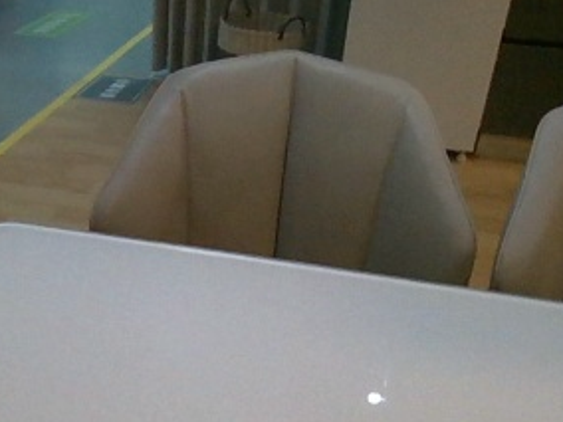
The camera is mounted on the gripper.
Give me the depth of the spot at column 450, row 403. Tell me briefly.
Somewhere near 26.8 inches.
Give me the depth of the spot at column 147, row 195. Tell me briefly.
Somewhere near 35.6 inches.
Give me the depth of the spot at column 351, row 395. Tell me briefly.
Somewhere near 26.5 inches.
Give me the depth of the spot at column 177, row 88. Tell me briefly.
Somewhere near 36.2 inches.
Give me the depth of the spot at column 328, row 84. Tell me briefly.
Somewhere near 36.7 inches.
